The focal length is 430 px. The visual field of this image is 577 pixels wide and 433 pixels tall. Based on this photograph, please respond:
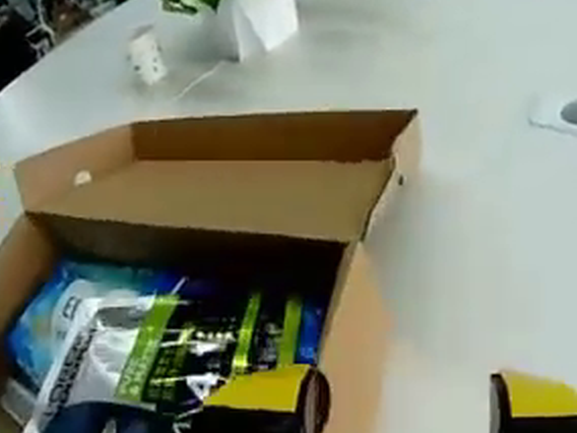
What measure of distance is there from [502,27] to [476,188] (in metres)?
0.306

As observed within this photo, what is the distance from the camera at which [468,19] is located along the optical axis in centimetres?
50.1

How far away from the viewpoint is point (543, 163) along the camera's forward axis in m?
0.290

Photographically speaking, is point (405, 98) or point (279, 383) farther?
point (405, 98)

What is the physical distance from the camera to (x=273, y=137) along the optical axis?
358 millimetres

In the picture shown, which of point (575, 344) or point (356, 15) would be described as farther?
point (356, 15)

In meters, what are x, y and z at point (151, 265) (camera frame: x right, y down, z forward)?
(-0.093, 0.033, 0.278)

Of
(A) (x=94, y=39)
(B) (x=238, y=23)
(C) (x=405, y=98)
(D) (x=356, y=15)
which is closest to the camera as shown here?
(C) (x=405, y=98)

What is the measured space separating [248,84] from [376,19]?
222 millimetres

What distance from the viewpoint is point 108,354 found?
219mm

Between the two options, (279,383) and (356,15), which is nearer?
(279,383)

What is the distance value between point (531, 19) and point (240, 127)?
414 mm

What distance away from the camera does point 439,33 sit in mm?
492

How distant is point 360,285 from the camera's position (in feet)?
0.604

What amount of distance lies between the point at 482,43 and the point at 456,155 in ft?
0.714

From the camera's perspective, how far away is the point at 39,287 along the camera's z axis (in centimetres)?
32.4

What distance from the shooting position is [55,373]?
218 mm

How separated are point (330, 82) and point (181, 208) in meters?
0.261

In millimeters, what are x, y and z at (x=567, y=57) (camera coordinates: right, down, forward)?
(302, -174, 376)

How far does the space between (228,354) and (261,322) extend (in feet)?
0.080

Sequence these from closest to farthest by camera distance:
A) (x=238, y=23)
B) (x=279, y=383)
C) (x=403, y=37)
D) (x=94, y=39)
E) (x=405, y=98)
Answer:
(x=279, y=383), (x=405, y=98), (x=403, y=37), (x=238, y=23), (x=94, y=39)

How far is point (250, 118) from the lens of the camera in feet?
1.186

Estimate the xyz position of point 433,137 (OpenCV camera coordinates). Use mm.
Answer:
(125, -68, 352)
